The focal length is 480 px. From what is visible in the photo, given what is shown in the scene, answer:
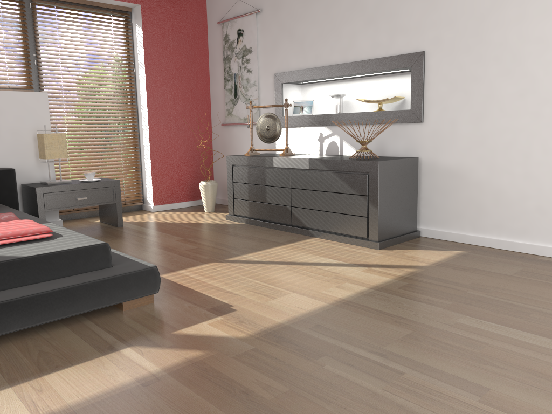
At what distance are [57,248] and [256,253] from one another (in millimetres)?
1374

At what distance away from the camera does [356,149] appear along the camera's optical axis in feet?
13.2

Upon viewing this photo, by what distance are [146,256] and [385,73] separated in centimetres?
237

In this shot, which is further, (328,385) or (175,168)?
(175,168)

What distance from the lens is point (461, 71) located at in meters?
3.29

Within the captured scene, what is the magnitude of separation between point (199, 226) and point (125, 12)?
2.41m

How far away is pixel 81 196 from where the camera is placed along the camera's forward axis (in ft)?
13.3

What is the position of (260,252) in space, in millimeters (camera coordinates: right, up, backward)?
(-109, -313, -3284)

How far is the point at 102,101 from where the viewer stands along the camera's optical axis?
15.8 feet

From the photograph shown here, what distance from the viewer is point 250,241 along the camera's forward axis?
3.63 meters

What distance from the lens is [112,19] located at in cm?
479

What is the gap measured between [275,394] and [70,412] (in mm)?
618

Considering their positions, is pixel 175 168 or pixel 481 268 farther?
pixel 175 168

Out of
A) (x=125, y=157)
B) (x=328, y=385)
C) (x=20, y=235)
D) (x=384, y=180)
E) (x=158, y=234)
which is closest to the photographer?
(x=328, y=385)

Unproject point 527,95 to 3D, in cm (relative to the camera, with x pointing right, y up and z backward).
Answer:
(158, 70, -301)

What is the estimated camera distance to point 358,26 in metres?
3.87

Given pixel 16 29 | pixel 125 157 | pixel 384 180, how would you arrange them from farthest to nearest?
1. pixel 125 157
2. pixel 16 29
3. pixel 384 180

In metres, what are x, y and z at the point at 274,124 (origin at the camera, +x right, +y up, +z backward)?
(-0.02, 0.73, -4.25)

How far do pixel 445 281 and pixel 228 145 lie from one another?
10.8ft

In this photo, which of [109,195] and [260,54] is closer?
[109,195]

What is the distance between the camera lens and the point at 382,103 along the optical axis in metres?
3.94

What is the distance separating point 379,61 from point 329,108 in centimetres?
86

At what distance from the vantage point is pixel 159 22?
16.2 feet
